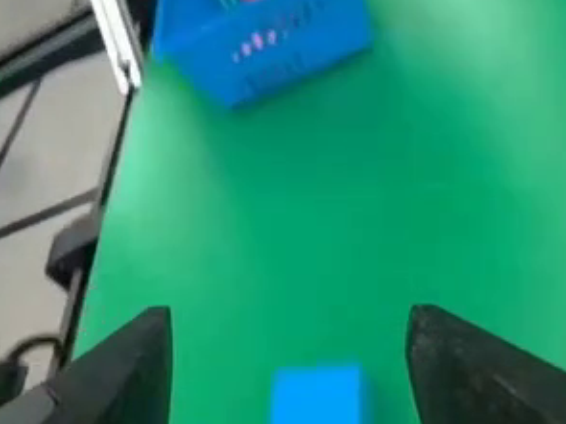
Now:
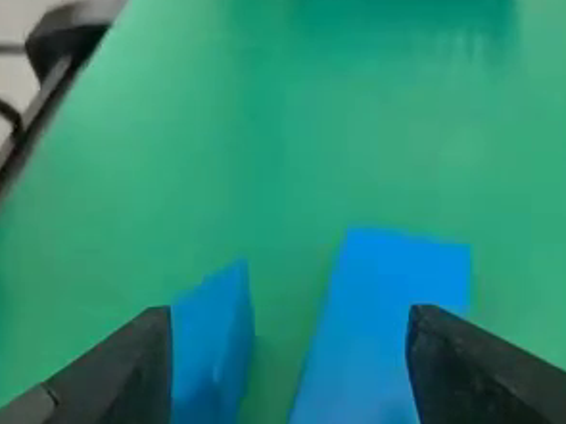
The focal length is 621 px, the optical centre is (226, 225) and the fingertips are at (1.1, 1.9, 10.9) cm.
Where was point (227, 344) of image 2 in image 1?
out of view
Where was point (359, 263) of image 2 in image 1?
[290, 400]
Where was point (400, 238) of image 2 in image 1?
[316, 369]
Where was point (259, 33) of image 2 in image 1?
[208, 195]
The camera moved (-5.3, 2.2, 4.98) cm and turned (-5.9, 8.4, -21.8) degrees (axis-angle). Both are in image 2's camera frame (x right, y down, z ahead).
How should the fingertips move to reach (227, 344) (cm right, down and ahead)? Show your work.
In image 1: out of view, so can't triangulate
Depth by eye: about 12.5 cm
Right of the camera = (x - centre x) * depth / focal length = (227 - 226) * 12.5 / 621 = 0.0 cm
Down from the camera = (y - centre y) * depth / focal length = (344 - 225) * 12.5 / 621 = 2.4 cm
From the fingertips = (right, down, depth) - fingertips = (0.0, 2.4, 12.5) - (1.1, 1.9, 10.9) = (-1.1, 0.5, 1.6) cm
If I closed now, would that point be between the fingertips? maybe
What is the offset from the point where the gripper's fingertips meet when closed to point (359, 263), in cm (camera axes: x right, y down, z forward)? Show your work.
In image 1: (290, 400)
Lens distortion: small
Corrected for the turn = (290, 400) rotated by (5.9, -8.4, 21.8) degrees = (144, 328)
Parallax in x = 144 - 359 = -215 px
Pixels from centre = 144 - 226 = -82 px
Depth = (focal length * move right - pixels from centre * move ahead) / parallax = (621 * (-5.3) - (-82) * 4.98) / (-215) = (-3291.3 - (-408.36)) / (-215) = -2882.94 / (-215) = 13.4 cm
Right of the camera = (x - centre x) * depth / focal length = (359 - 226) * 13.4 / 621 = 2.9 cm
Down from the camera = (y - centre y) * depth / focal length = (263 - 225) * 13.4 / 621 = 0.8 cm
From the fingertips = (right, down, depth) - fingertips = (2.9, 0.8, 13.4) - (1.1, 1.9, 10.9) = (1.8, -1.1, 2.5) cm
If I closed now, would that point be between the fingertips? no
